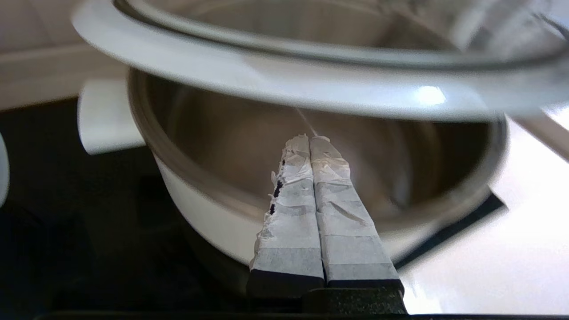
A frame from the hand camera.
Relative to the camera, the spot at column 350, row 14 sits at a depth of 35.9 centimetres.
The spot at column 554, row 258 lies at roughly 29.4 centimetres from the camera.
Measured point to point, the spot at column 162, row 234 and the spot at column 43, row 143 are 17.9 centimetres apart.
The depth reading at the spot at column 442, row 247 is 28.9 centimetres.
